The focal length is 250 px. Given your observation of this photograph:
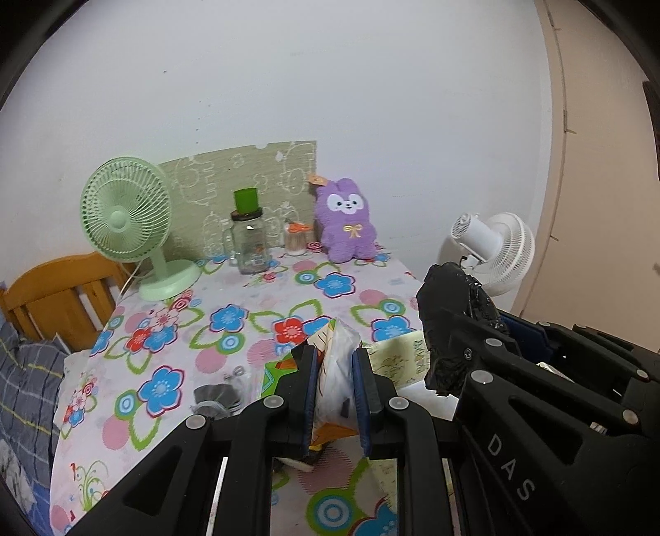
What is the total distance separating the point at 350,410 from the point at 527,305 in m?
1.365

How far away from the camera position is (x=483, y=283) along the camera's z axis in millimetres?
683

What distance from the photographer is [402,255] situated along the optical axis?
82.0 cm

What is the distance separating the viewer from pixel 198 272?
0.555 meters

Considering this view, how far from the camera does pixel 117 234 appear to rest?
335 mm

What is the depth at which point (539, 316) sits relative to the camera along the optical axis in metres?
0.952

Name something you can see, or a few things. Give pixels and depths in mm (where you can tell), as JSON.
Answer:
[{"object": "soft plastic-wrapped packet", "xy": [336, 375], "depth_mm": 102}, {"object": "flowered tablecloth", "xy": [231, 330], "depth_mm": 398}, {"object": "yellow box", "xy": [396, 359], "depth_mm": 255}, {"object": "green fan", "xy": [128, 219], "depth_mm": 331}, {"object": "wooden headboard", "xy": [58, 293]}, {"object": "glass jar", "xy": [248, 243]}]

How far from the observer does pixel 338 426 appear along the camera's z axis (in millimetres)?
91

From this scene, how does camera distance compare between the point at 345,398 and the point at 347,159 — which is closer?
the point at 345,398

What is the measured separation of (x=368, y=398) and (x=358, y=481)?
0.201 m

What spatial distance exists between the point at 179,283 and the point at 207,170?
0.285 metres

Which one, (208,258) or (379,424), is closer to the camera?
(379,424)

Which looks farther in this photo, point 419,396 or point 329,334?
point 419,396

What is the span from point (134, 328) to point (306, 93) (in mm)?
661

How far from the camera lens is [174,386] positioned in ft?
0.963

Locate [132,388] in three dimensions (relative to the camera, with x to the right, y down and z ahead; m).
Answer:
(-0.306, 0.152, 0.276)

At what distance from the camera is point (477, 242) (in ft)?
2.146

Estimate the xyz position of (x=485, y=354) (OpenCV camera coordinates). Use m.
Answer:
(0.053, 0.023, 0.074)
